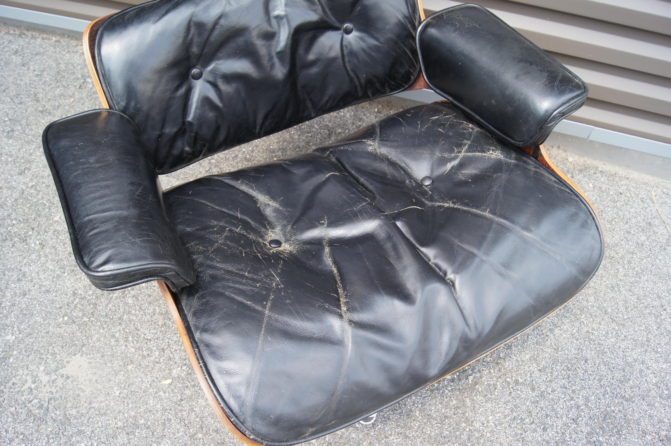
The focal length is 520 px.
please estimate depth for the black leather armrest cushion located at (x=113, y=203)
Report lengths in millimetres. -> 765 mm
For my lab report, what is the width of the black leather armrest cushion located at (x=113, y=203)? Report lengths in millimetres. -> 147 mm
